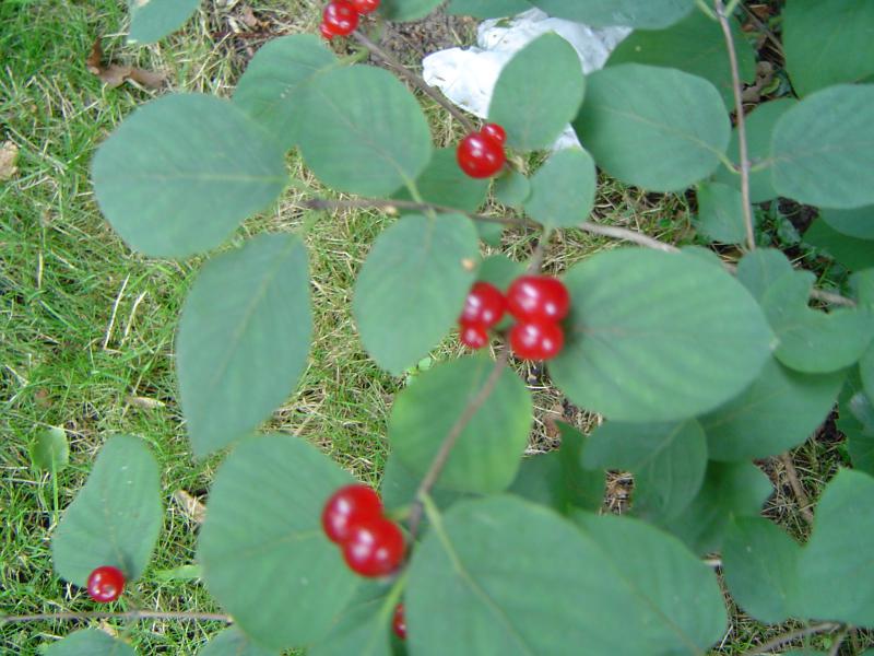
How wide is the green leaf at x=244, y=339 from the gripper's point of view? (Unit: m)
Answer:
A grasp on the green leaf at x=244, y=339 requires a jaw opening of about 0.020 m.
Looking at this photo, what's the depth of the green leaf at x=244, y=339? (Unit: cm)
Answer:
In camera coordinates, the green leaf at x=244, y=339 has a depth of 18.5 cm.
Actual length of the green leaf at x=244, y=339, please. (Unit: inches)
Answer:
Measured end to end, the green leaf at x=244, y=339 is approximately 1.4 in.
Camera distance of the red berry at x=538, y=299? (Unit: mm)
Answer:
In this image, the depth of the red berry at x=538, y=299 is roughly 175 mm.
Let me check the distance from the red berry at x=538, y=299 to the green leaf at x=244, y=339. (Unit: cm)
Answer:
The real-world distance between the red berry at x=538, y=299 and the green leaf at x=244, y=339 is approximately 4.5 cm.
